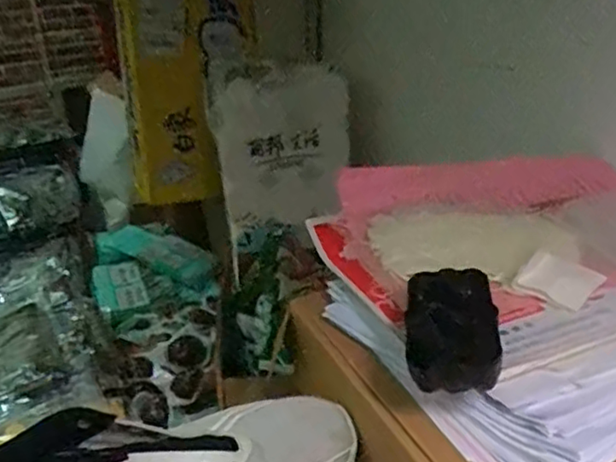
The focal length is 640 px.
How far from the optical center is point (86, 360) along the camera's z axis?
40.34 inches

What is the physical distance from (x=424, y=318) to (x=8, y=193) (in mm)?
1302

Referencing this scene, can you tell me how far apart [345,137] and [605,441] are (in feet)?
2.501

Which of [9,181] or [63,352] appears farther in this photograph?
[9,181]

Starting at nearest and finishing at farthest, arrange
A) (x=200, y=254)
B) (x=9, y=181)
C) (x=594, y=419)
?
(x=594, y=419)
(x=200, y=254)
(x=9, y=181)

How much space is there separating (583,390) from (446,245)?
159mm

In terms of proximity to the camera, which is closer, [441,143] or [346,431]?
[346,431]

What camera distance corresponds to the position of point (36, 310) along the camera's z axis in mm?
1137

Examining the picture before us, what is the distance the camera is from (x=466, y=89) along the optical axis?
1.115 m

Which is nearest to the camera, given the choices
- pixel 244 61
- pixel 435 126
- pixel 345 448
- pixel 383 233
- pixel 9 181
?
pixel 345 448

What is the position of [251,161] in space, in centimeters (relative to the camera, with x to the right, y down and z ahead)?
(-9.0, -11.1, 101.3)

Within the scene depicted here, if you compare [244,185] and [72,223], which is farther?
[72,223]

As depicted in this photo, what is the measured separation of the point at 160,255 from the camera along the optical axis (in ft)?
4.659

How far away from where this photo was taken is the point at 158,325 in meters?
1.190

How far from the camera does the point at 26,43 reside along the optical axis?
2.305 metres

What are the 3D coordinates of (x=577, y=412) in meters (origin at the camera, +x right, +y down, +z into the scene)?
(0.149, 0.101, 0.353)

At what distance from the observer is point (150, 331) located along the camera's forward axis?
3.830 ft

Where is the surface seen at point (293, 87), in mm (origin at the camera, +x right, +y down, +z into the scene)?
(-22, -226, 1000)

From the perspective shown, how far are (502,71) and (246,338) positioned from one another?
0.643 m

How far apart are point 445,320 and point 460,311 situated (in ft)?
0.046

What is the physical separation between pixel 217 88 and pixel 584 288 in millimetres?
725

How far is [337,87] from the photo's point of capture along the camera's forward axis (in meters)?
0.987

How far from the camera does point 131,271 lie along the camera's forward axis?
1.363m
